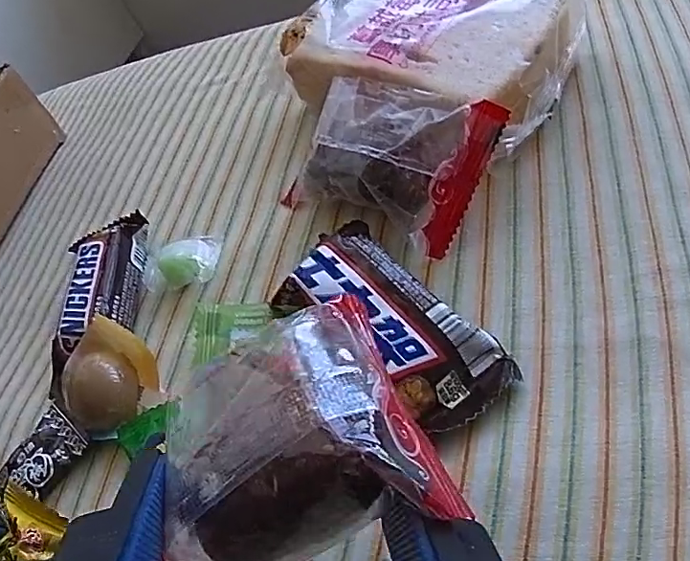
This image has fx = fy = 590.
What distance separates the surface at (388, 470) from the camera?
About 0.094 metres.
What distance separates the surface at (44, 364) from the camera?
About 0.224 metres.
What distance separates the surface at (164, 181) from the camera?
About 0.274 metres.
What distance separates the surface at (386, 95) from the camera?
About 0.197 metres.
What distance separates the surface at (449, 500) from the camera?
About 0.094 metres.
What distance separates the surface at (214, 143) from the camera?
About 0.279 metres.
